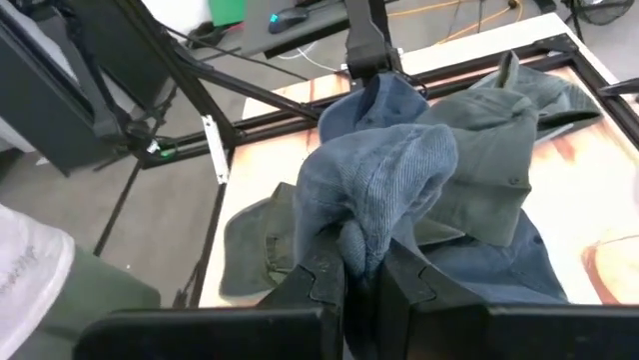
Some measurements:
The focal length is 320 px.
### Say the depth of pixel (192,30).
3448 millimeters

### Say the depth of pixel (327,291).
62 millimeters

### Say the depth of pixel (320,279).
67 millimeters

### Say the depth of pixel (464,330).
40 millimeters

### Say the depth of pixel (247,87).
666 millimeters

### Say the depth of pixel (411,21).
2366 millimeters

